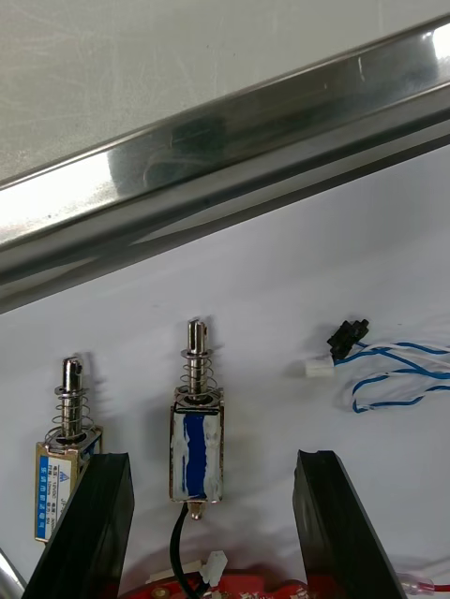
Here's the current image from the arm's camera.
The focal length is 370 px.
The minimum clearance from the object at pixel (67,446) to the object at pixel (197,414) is 2.2 centimeters.
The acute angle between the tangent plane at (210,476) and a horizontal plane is 8°.
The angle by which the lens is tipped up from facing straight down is 16°.
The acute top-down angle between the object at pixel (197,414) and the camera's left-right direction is 88°.
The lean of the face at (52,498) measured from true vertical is 77°.
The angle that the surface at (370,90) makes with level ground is 2°.
